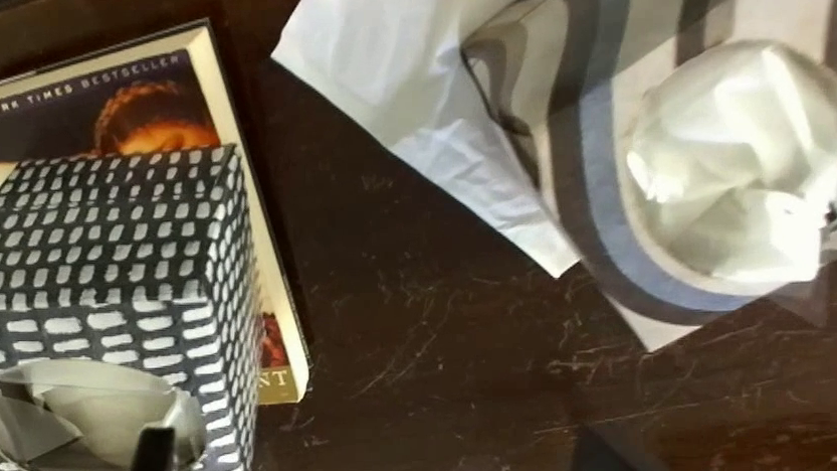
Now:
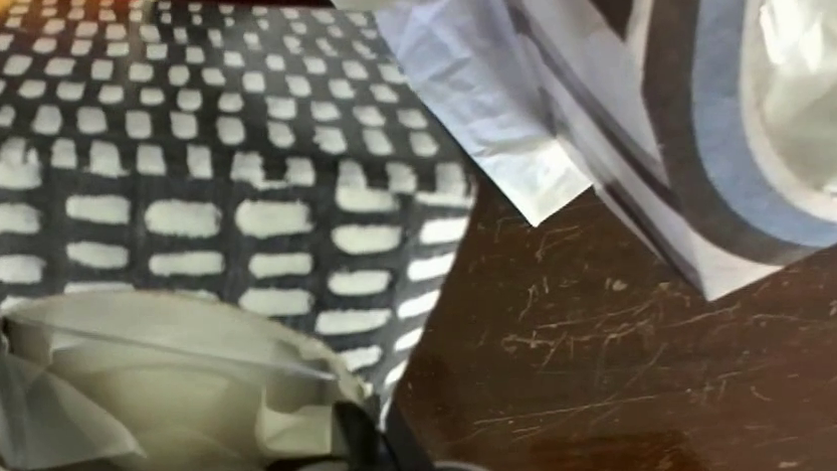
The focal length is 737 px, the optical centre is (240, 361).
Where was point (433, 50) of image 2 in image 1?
[452, 158]
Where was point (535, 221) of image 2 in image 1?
[555, 273]
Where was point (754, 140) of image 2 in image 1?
[648, 249]
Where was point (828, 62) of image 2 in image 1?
[699, 191]
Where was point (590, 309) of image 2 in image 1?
[621, 336]
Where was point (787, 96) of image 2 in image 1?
[677, 213]
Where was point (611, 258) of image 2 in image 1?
hidden
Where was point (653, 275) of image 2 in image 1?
hidden
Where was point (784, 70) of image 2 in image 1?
[662, 201]
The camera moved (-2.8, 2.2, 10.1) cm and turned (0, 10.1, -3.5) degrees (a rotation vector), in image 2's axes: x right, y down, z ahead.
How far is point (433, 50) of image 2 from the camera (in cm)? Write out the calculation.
In image 1: (452, 158)
Lens distortion: small
Without the rotation = (452, 158) rotated by (0, -10.1, 3.5) degrees = (328, 174)
Shift in y = 174 - 50 = 124 px
Pixels from centre = 174 - 361 = -187 px
Depth = (focal length * move down - pixels from centre * move ahead) / shift = (737 * 2.2 - (-187) * 10.1) / 124 = (1621.4 - (-1888.7)) / 124 = 3510.1 / 124 = 28.3 cm
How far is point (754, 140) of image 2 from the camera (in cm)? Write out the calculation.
In image 1: (648, 249)
Lens distortion: small
Without the rotation = (648, 249) rotated by (0, -10.1, 3.5) degrees = (497, 277)
Shift in x = 497 - 754 = -257 px
Pixels from centre = 497 - 240 = 257 px
Depth = (focal length * move right - pixels from centre * move ahead) / shift = (737 * (-2.8) - 257 * 10.1) / (-257) = (-2063.6 - 2595.7) / (-257) = -4659.3 / (-257) = 18.1 cm
